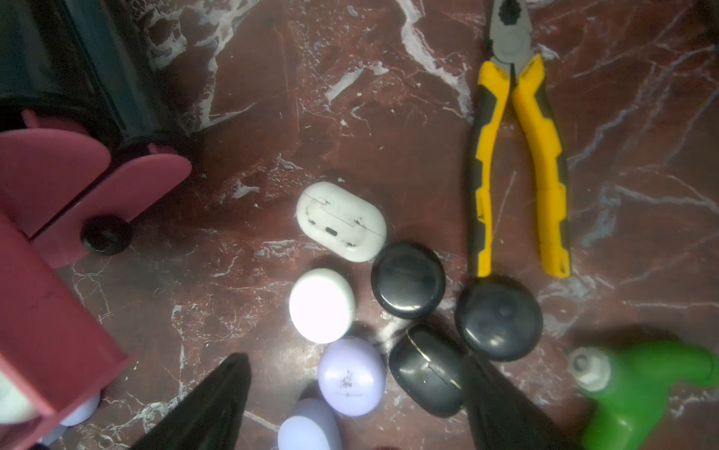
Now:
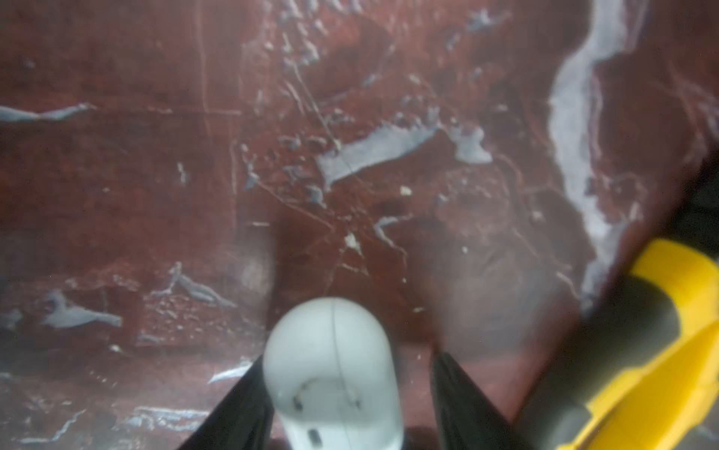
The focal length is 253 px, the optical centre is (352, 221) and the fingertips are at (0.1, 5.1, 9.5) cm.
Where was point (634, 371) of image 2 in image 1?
[487, 126]
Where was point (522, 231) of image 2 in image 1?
[415, 93]
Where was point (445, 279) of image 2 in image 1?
[388, 127]
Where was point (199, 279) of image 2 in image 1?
[287, 159]
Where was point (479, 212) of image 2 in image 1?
[392, 92]
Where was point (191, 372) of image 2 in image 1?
[285, 213]
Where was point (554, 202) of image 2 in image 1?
[423, 76]
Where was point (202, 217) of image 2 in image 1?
[288, 130]
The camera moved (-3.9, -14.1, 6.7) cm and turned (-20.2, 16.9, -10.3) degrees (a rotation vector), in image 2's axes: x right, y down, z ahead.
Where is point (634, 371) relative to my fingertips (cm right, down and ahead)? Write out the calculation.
Match in image 1: (487, 126)
Lens distortion: small
With the camera's turn undone = (487, 126) rotated by (20.2, -16.9, 10.3) degrees = (441, 48)
Disparity in y = 48 - 371 = -323 px
Pixels from centre = 48 - 221 = -173 px
Depth = (focal length * move down - pixels from centre * move ahead) / disparity = (253 * (-14.1) - (-173) * 6.7) / (-323) = (-3567.3 - (-1159.1)) / (-323) = -2408.2 / (-323) = 7.5 cm
Right of the camera: about 8.3 cm
Down from the camera: about 4.1 cm
Offset = (right, down, depth) - fingertips = (8.3, 4.1, 7.5) - (0.1, 5.1, 9.5) = (8.2, -1.0, -2.0) cm
Between the fingers? no
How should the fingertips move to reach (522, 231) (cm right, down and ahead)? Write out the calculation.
Match in image 1: (415, 93)
Lens distortion: small, but non-square pixels can throw off triangulation
Depth: about 8.2 cm
Right of the camera = (x - centre x) * depth / focal length = (522 - 352) * 8.2 / 253 = 5.5 cm
Down from the camera = (y - centre y) * depth / focal length = (231 - 221) * 8.2 / 253 = 0.3 cm
Offset = (right, down, depth) - fingertips = (5.5, 0.3, 8.2) - (0.1, 5.1, 9.5) = (5.4, -4.8, -1.3) cm
Between the fingers? no
